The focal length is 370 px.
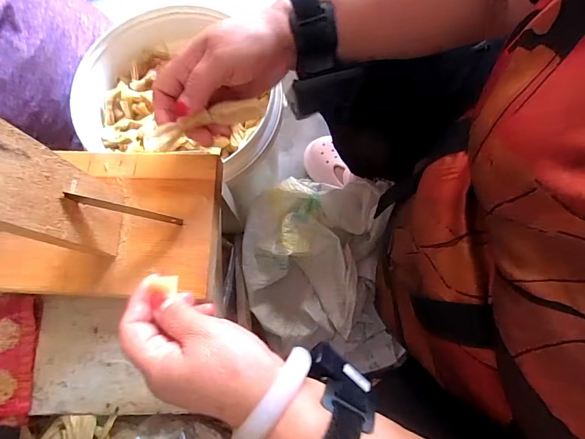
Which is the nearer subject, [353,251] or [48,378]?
[48,378]

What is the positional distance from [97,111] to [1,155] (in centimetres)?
42.5

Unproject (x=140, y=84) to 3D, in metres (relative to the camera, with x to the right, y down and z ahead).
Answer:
(-0.245, -0.217, 0.597)

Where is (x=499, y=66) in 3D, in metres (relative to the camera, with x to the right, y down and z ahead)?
(0.135, -0.100, 0.241)

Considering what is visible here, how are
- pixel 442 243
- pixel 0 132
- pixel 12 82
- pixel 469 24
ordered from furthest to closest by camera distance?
pixel 12 82 > pixel 469 24 > pixel 442 243 > pixel 0 132

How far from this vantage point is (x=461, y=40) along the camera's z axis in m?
0.346

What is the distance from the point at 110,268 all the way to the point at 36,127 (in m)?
0.454

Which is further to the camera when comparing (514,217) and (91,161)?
(91,161)

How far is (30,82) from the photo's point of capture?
1.961ft

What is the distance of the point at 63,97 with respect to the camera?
65.5 cm

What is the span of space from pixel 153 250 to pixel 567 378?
0.310 meters

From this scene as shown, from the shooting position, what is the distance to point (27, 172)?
0.762ft

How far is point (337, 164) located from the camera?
30.38 inches

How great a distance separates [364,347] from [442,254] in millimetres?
368

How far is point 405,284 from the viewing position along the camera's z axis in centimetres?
34.7

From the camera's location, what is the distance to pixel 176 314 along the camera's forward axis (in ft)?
0.814

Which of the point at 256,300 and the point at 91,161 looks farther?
the point at 256,300

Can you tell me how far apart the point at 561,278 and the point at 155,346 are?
0.240 meters

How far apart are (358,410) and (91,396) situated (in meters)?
0.247

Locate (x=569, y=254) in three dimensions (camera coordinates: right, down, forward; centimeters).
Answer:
(14.4, 1.8, 19.3)

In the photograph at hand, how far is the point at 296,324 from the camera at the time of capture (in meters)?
0.617

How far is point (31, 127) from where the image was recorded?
62.9cm

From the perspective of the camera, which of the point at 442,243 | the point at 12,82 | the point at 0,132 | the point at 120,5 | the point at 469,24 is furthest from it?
the point at 120,5
